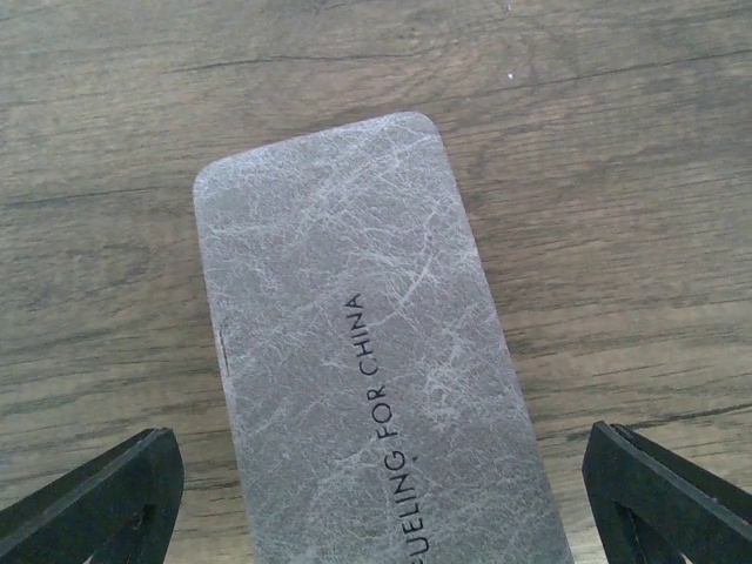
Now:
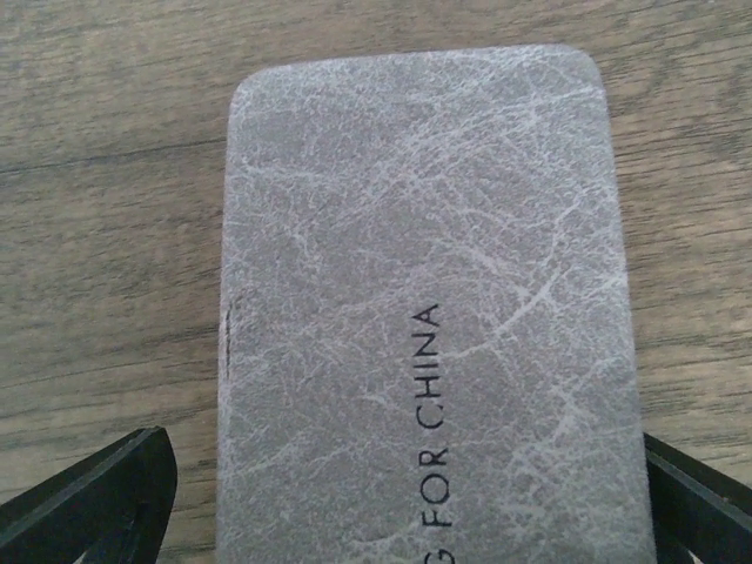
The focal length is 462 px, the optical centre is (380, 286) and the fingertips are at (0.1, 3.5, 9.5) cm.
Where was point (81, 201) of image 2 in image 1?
[1, 236]
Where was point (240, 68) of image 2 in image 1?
[129, 139]
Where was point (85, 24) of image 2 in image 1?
[13, 101]
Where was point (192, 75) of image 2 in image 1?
[92, 143]
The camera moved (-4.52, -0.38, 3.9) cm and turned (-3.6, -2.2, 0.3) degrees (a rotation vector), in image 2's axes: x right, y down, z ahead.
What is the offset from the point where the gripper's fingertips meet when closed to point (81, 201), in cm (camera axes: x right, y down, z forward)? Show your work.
Same point in image 1: (1, 236)
Lens distortion: small
Corrected for the turn = (1, 236) rotated by (3.6, 2.2, -0.3) degrees = (26, 210)
Shift in x = 26 − 81 = -55 px
Pixels from centre = 26 − 380 = -354 px
Depth = (focal length × move right − pixels from centre × move ahead) / shift = (462 × (-4.52) − (-354) × 3.9) / (-55) = (-2088.24 − (-1380.6)) / (-55) = -707.64 / (-55) = 12.9 cm
Right of the camera ≈ -8.5 cm
Down from the camera ≈ -2.4 cm
Offset = (right, down, depth) − fingertips = (-8.5, -2.4, 12.9) − (0.1, 3.5, 9.5) = (-8.6, -5.9, 3.4) cm
Would closing now pinch that exact spot? no
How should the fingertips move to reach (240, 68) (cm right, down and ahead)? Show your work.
Same point in image 1: (129, 139)
Lens distortion: small
Corrected for the turn = (129, 139) rotated by (3.6, 2.2, -0.3) degrees = (145, 111)
Shift in x = 145 − 240 = -95 px
Pixels from centre = 145 − 380 = -235 px
Depth = (focal length × move right − pixels from centre × move ahead) / shift = (462 × (-4.52) − (-235) × 3.9) / (-95) = (-2088.24 − (-916.5)) / (-95) = -1171.74 / (-95) = 12.3 cm
Right of the camera = (x − centre x) × depth / focal length = (240 − 380) × 12.3 / 462 = -3.7 cm
Down from the camera = (y − centre y) × depth / focal length = (68 − 286) × 12.3 / 462 = -5.8 cm
Offset = (right, down, depth) − fingertips = (-3.7, -5.8, 12.3) − (0.1, 3.5, 9.5) = (-3.8, -9.3, 2.8) cm
Would closing now pinch that exact spot? no
